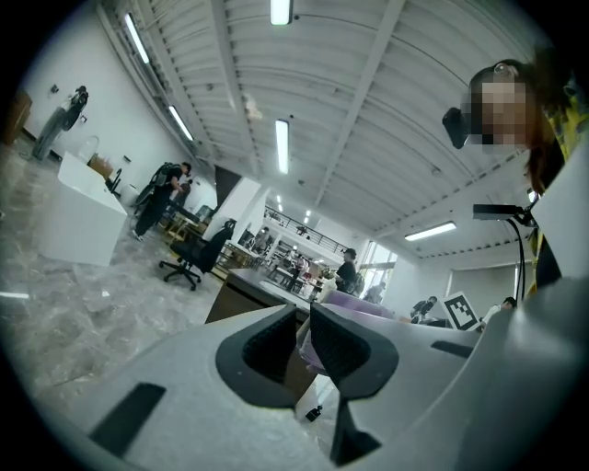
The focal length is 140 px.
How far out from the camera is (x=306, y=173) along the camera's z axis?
3.023m

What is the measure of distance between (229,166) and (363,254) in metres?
5.086

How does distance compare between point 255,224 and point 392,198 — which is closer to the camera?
point 392,198

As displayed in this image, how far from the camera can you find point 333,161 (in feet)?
7.098

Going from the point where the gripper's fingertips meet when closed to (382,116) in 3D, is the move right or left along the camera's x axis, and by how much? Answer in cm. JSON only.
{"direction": "right", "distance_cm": 97.7}

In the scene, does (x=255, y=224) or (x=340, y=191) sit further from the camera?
(x=255, y=224)

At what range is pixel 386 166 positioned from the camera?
185.1cm

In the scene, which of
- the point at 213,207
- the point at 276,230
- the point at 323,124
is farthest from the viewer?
the point at 213,207

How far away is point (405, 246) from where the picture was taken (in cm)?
365.0

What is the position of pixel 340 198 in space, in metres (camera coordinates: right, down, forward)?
(0.984, -0.895, 3.239)

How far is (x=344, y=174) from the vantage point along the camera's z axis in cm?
249.0

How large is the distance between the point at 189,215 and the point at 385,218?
4894 mm

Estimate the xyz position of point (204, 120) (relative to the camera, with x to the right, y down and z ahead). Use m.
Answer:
(-2.377, -2.854, 2.477)

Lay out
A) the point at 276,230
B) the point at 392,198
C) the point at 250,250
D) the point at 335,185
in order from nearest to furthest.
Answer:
the point at 392,198 < the point at 335,185 < the point at 250,250 < the point at 276,230

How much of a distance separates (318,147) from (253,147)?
66.02 inches

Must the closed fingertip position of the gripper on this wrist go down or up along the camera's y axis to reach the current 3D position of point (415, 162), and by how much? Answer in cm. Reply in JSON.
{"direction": "up", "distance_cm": 108.4}

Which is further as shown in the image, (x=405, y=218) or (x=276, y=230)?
(x=276, y=230)

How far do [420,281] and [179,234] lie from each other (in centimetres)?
658.7

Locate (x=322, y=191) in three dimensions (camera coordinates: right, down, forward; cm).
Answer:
(51.7, -100.6, 312.1)

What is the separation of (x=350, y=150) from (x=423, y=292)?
4178mm

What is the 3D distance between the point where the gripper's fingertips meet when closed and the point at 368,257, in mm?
4951

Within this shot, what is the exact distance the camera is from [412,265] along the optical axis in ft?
12.502

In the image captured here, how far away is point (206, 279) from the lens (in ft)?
7.288

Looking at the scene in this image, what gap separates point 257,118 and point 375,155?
7.072 feet

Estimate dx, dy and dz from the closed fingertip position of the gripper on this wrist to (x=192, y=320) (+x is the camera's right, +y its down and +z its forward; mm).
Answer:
(-1067, 792, 935)

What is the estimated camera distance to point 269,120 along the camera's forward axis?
2.040m

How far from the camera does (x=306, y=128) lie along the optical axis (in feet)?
6.304
